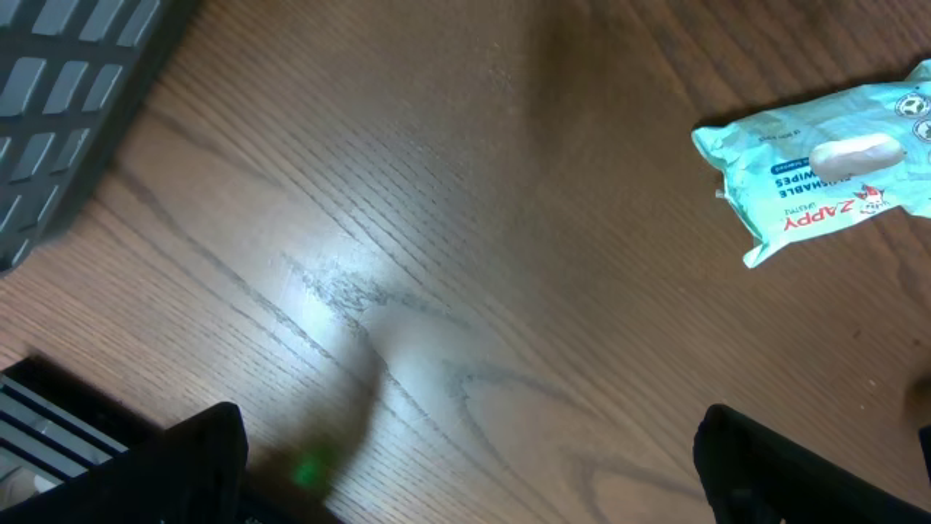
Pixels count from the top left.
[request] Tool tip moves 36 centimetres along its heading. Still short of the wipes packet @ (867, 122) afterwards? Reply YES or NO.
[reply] NO
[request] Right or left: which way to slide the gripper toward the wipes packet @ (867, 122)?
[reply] Right
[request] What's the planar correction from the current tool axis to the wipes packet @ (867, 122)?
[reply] 20.5 centimetres to the right; 3.1 centimetres up
